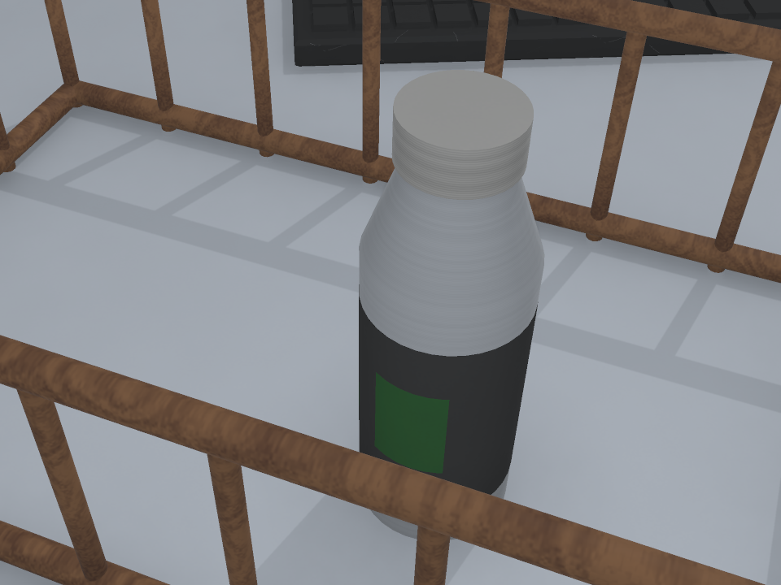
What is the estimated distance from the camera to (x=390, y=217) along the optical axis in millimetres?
231

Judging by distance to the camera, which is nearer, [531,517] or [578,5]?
[531,517]

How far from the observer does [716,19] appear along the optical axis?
32.0 centimetres

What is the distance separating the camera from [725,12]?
48.5 centimetres

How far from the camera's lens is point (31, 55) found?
47.8 cm

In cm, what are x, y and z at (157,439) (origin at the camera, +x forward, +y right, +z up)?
(32.1, -7.3, -4.6)

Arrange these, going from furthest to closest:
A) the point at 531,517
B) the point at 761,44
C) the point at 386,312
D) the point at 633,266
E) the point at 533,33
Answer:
the point at 533,33 → the point at 633,266 → the point at 761,44 → the point at 386,312 → the point at 531,517

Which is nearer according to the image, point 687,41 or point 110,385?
point 110,385

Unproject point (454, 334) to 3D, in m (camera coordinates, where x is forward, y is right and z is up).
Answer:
(0.236, 0.015, -0.010)

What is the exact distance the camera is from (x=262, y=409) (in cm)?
33.0

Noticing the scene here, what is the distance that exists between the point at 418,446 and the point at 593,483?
7.3cm

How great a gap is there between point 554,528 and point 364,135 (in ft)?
0.788

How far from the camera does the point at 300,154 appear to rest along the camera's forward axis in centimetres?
41.6

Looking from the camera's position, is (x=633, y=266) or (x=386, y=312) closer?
(x=386, y=312)

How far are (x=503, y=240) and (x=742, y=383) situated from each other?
0.153 metres

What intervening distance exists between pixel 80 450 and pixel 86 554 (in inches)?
2.30

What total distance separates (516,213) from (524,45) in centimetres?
26.9

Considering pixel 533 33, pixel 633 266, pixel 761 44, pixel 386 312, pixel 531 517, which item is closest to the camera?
pixel 531 517

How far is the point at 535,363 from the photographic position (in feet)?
1.138

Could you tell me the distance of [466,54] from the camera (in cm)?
47.7

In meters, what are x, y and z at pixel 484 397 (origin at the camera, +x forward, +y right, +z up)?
(0.254, 0.023, -0.026)

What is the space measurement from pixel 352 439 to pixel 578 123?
0.197 metres

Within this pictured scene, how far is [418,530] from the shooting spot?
0.201 metres
